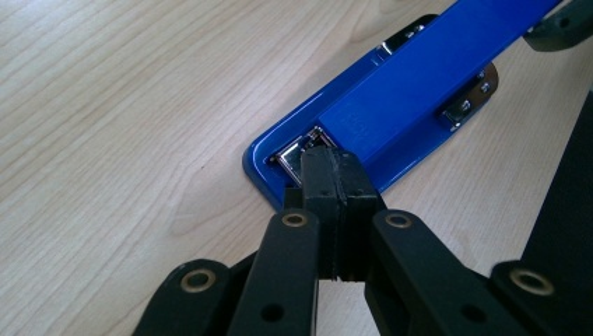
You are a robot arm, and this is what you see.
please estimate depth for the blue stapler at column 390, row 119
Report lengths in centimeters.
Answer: 9.6
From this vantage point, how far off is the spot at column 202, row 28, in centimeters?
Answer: 14.6
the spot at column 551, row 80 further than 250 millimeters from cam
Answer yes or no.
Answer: No.
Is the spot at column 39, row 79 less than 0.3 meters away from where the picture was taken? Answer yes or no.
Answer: Yes.
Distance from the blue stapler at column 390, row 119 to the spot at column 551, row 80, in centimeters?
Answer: 15.5
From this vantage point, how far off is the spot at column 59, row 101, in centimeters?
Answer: 12.3
